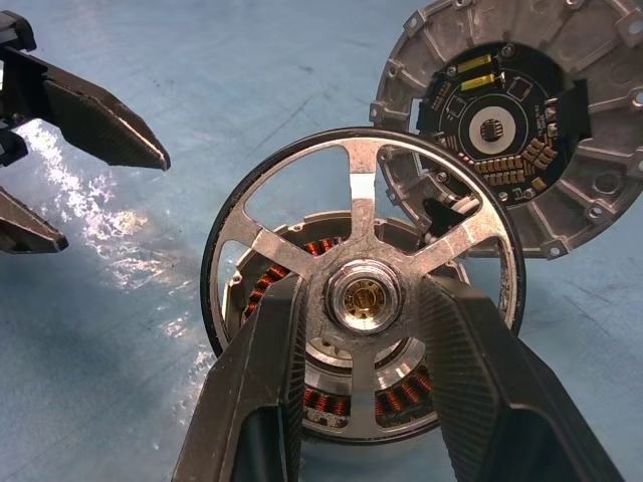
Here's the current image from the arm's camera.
(1) whats closer to the camera the dark grey spoked rotor located at (363,290) or the point at (403,348)
Solution: The dark grey spoked rotor located at (363,290).
(2) Let me know the depth of the point at (282,162). Give it in mm.
Solution: About 103 mm.
(3) Give me the depth of the point at (168,374). Give it in mm.
Solution: About 161 mm.
(4) How far does the point at (450,204) lie from the point of view of this shot? Give it in mm.
Solution: About 149 mm.
(5) distance from the point at (403,348) to the point at (282,162)? Give it in mm.
Solution: About 69 mm.
(6) Compare the point at (153,230) with the point at (461,337): which one is closer to the camera?
Solution: The point at (461,337).
(7) Depth to the point at (558,162), please. Give it in mm.
Solution: About 123 mm.
